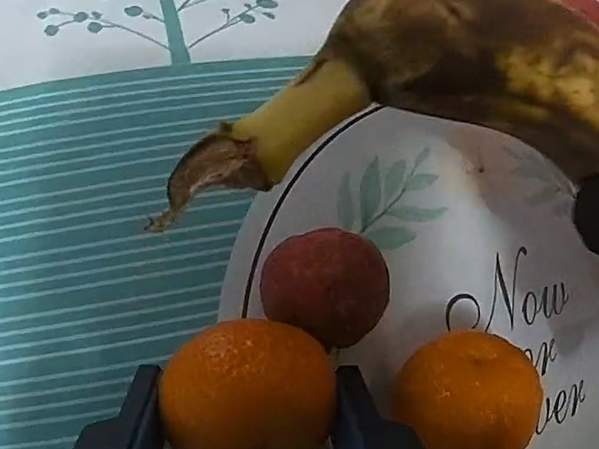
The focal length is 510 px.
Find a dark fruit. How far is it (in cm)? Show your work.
Position in the image: (324, 278)
Endpoints: (269, 254), (384, 312)
Apparent span = √((384 - 269)² + (312 - 254)²) = 129 px
Actual span ≈ 3.2 cm
Depth = focal length · actual span / apparent span = 510 · 3.2 / 129 = 12.7 cm
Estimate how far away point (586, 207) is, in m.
0.095
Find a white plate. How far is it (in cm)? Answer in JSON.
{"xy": [467, 215], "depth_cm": 16.1}
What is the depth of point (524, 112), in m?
0.089
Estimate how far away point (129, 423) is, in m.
0.093
